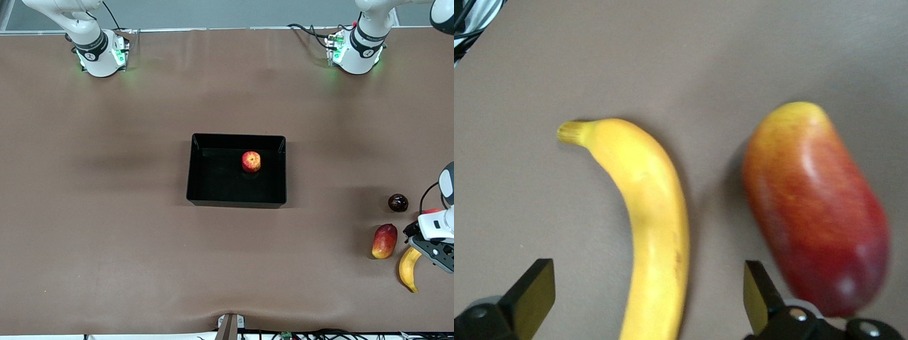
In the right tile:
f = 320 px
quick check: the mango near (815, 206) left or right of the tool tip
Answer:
Right.
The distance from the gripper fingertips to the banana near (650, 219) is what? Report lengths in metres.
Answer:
0.041 metres.
